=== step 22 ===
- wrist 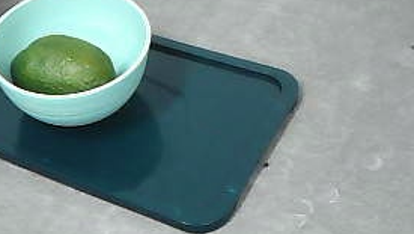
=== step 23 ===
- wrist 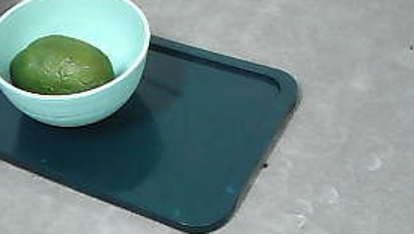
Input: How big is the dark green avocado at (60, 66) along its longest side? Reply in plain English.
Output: The real-world length of the dark green avocado at (60, 66) comes to approximately 0.076m.
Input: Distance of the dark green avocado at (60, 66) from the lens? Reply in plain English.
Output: In this image, the depth of the dark green avocado at (60, 66) is roughly 0.481m.
